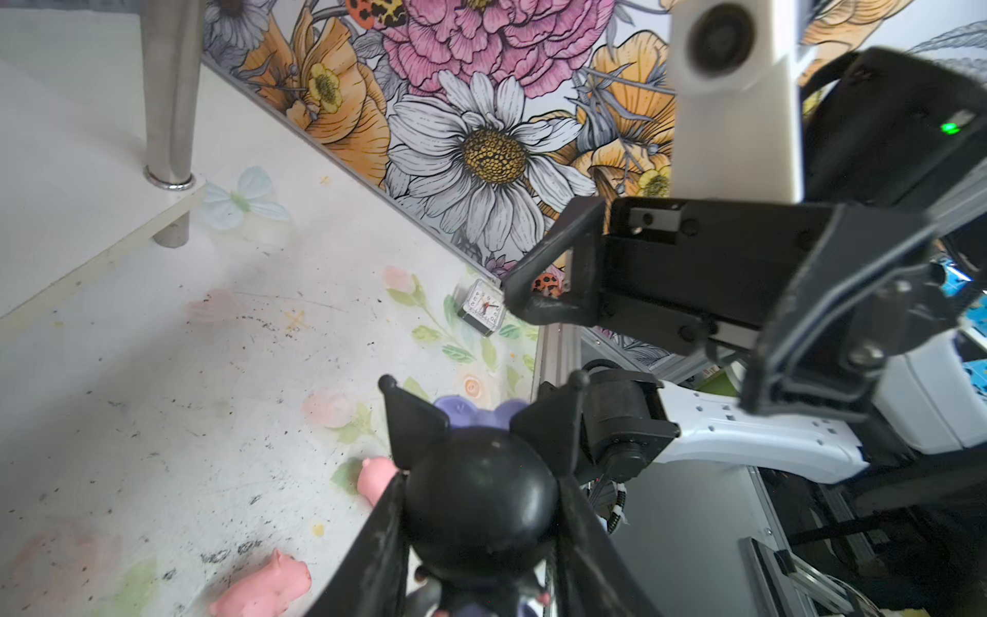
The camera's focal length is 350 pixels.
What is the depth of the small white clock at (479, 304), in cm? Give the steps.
Actual size ≈ 6.0 cm
Edge pixels: (466, 294), (501, 321)
Size in pixels = √((501 - 466)² + (321 - 294)²) = 44 px
Depth = focal length · actual size / size in pixels = 350 · 6.0 / 44 = 47.7 cm
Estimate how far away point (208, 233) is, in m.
0.341
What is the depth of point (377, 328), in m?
0.390
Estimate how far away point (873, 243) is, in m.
0.101
